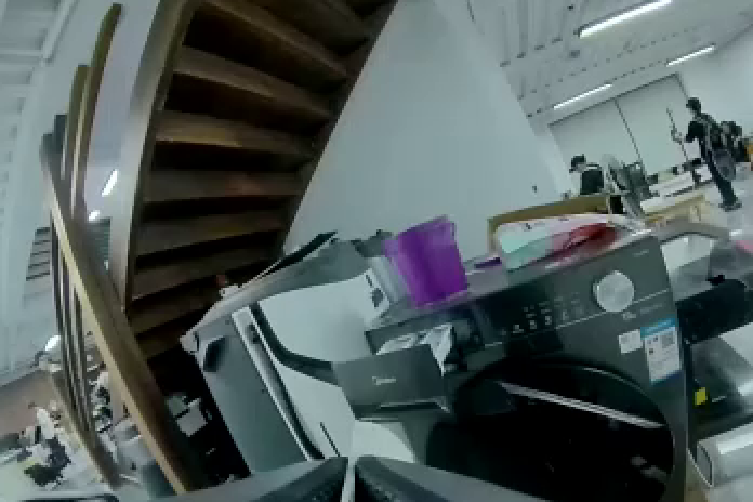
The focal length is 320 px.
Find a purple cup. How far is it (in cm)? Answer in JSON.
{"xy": [425, 260], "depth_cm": 68.5}
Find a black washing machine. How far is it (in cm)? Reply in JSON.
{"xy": [583, 381], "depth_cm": 48.5}
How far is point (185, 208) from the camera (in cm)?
155.8
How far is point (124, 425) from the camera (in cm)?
158.8
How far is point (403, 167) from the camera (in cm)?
196.3
